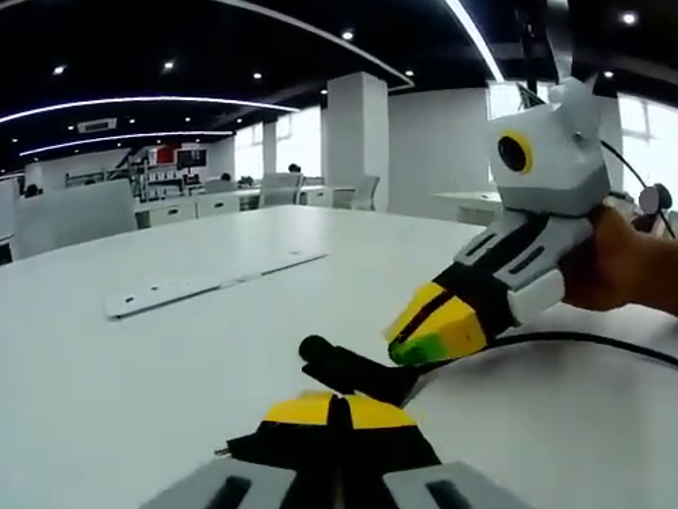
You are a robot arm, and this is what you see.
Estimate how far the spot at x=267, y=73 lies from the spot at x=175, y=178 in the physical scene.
2.620 m.
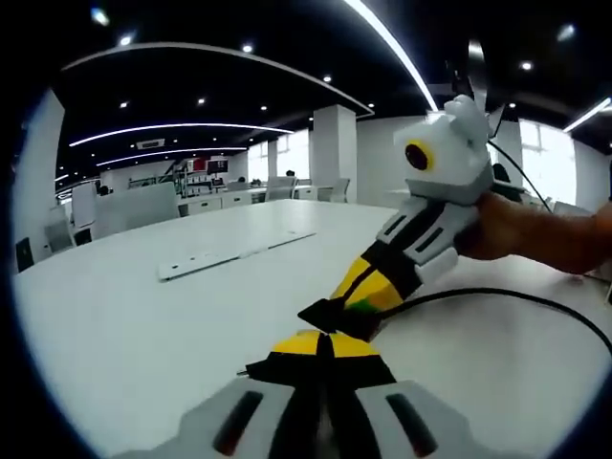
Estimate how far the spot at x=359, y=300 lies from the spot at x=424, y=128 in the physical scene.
0.134 m.
